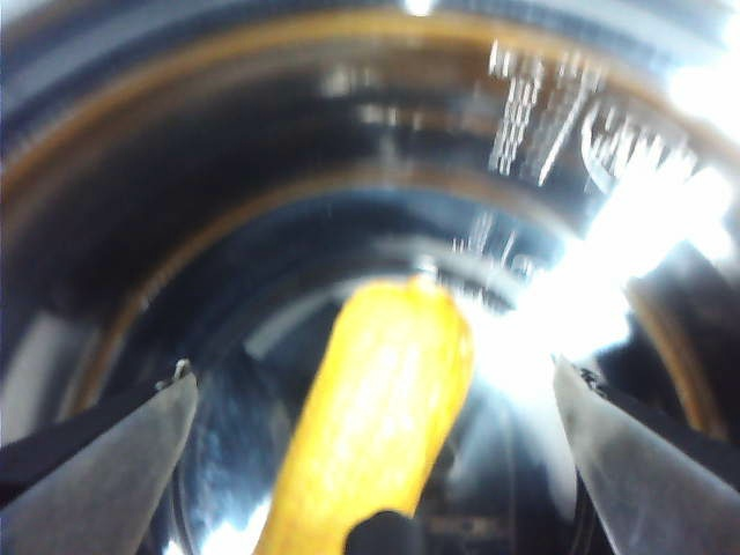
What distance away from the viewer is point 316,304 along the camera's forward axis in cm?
18.6

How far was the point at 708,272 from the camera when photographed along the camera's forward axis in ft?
0.429

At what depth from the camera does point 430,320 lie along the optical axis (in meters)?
0.128

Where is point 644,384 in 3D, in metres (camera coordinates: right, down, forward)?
(0.076, 0.031, 0.150)

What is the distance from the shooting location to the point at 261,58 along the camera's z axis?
130mm

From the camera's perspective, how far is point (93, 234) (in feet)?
0.448

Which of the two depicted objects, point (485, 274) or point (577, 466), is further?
point (485, 274)

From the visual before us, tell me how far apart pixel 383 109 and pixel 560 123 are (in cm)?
4.7

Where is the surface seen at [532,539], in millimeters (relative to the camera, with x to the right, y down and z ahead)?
(48, 82, 163)

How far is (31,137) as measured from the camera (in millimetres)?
118

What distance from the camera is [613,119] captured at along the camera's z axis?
4.93 inches

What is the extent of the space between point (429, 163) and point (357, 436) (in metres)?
0.084

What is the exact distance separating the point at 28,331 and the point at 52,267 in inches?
0.66

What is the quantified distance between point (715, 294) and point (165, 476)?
5.33 inches

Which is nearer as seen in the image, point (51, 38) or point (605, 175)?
point (51, 38)

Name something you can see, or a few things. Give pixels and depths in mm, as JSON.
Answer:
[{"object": "corn", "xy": [387, 405], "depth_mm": 121}]

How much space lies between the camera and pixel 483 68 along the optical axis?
12.9 centimetres

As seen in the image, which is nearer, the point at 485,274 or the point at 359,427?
the point at 359,427
